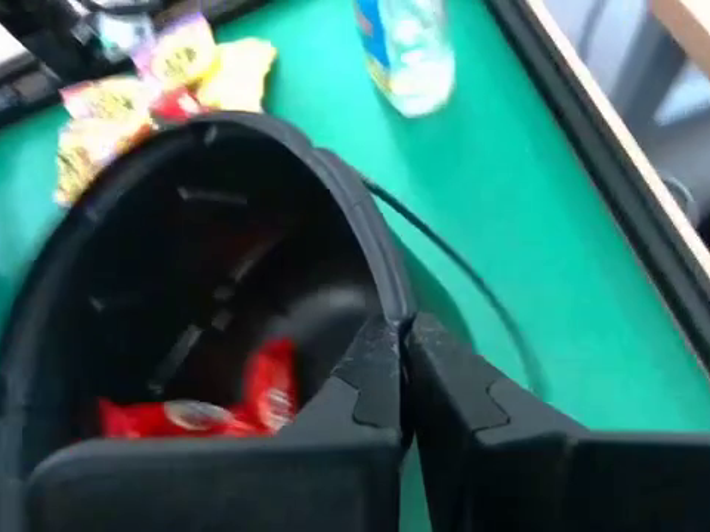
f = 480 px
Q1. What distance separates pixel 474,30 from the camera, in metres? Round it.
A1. ~0.38 m.

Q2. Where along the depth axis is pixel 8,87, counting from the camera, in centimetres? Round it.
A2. ~47 cm.

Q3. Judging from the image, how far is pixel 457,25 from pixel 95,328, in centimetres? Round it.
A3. ~34 cm.

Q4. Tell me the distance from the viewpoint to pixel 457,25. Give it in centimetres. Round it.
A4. ~38 cm.

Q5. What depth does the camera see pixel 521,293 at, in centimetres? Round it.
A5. ~31 cm.

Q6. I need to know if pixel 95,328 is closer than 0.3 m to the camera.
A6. Yep.

